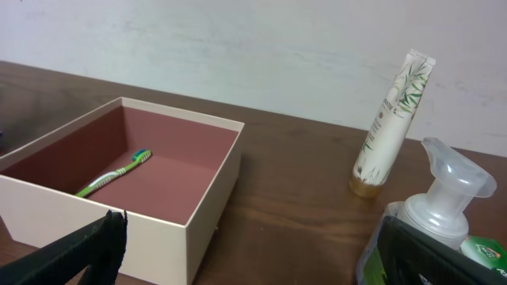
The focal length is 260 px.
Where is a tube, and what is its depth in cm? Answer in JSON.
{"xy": [381, 146], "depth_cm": 33.5}
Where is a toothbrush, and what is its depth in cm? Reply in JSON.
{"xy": [143, 154], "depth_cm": 39.2}
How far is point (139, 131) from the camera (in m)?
0.390
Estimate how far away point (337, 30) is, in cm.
50.0
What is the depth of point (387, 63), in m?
0.510
